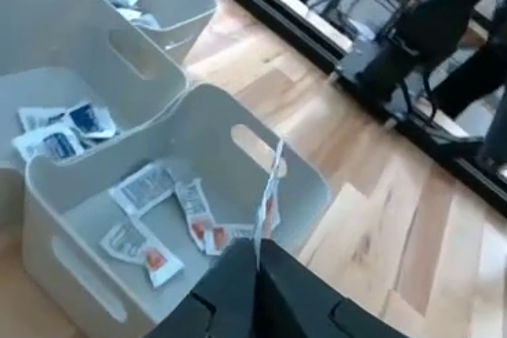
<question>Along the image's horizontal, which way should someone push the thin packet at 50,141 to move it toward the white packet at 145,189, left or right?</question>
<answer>right</answer>
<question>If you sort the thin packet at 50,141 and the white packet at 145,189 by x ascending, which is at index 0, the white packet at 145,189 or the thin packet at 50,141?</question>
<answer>the thin packet</answer>
